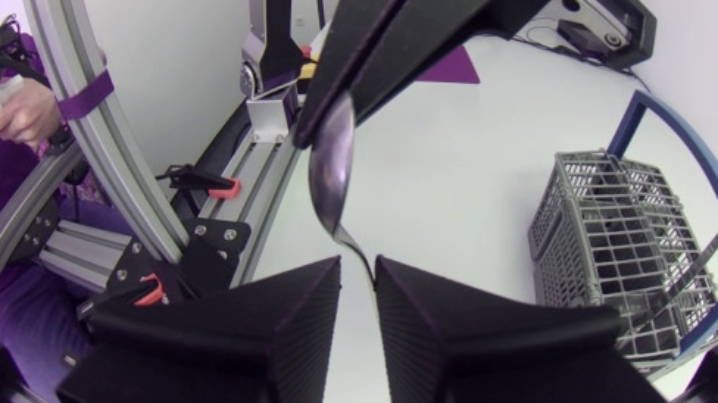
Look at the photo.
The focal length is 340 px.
(1) In terms of depth, which comes first from the camera: the spot at pixel column 199, row 124 or the spoon at column 328, row 171?
Solution: Of the spoon at column 328, row 171 and the spot at pixel column 199, row 124, the one nearer the lens is the spoon at column 328, row 171.
(2) The spot at pixel column 211, row 34 or the spot at pixel column 480, row 94, which one's closer?
Solution: Of the two, the spot at pixel column 480, row 94 and the spot at pixel column 211, row 34, the one nearest the camera is the spot at pixel column 480, row 94.
(3) The spot at pixel column 265, row 9: less than 0.73 m from camera?
Solution: yes
(4) which one closer to camera, the spot at pixel column 202, row 277 or the spot at pixel column 255, row 68?
Solution: Between the spot at pixel column 255, row 68 and the spot at pixel column 202, row 277, the nearer to the camera turns out to be the spot at pixel column 202, row 277.
(5) Checking: how far is the spot at pixel column 84, row 209 from my camera right now? Use m.
Solution: From where the picture was taken, the spot at pixel column 84, row 209 is about 0.601 m away.
